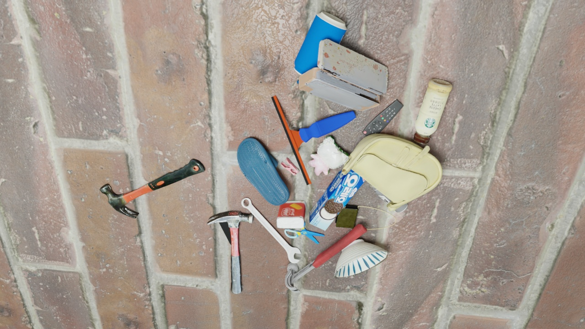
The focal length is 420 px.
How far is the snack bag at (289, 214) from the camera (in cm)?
120.9
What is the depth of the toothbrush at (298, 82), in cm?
106.6
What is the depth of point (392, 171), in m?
1.054
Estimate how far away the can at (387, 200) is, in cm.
119.3
